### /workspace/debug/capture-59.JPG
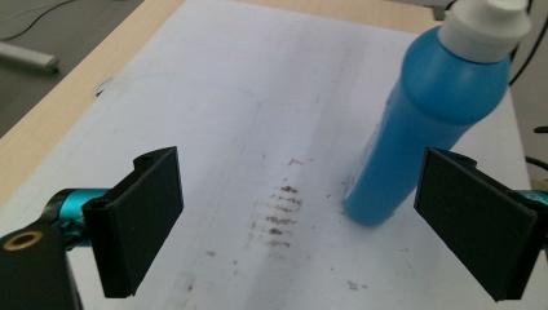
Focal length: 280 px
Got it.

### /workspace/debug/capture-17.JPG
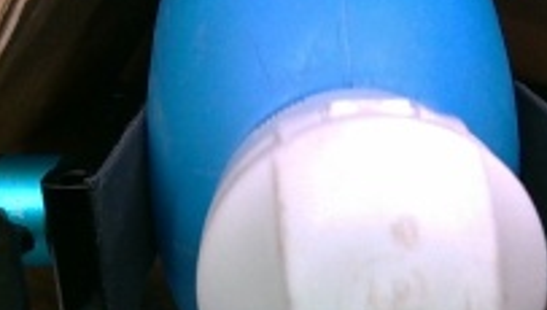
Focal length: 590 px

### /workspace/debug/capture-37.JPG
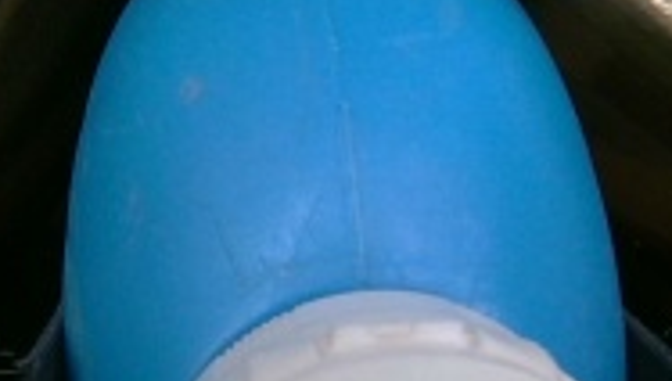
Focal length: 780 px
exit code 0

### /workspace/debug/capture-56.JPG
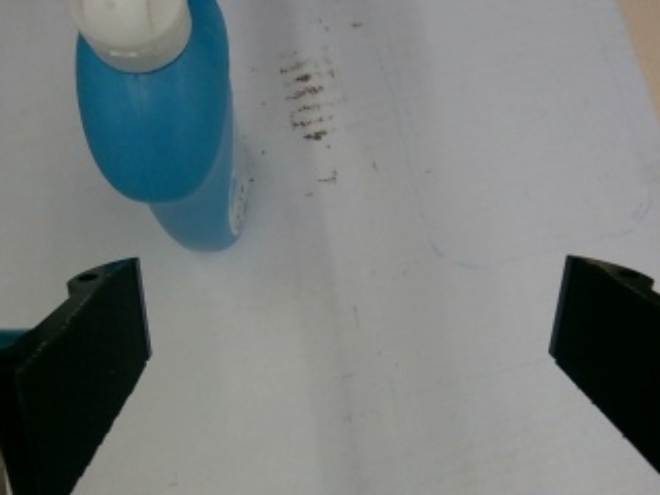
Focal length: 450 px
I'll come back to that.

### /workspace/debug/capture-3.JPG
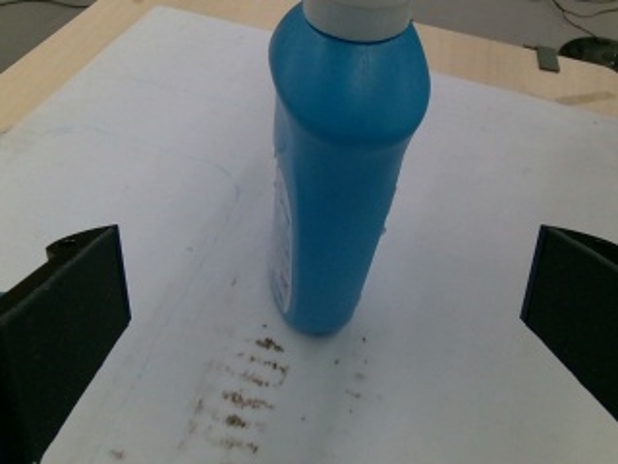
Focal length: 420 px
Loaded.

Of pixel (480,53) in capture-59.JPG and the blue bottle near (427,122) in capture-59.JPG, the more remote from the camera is the blue bottle near (427,122) in capture-59.JPG.
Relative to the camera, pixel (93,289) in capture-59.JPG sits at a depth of 9.2 inches.
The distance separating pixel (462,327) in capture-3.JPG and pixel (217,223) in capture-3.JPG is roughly 6.8 inches.
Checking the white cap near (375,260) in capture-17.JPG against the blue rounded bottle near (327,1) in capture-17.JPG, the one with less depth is the white cap.
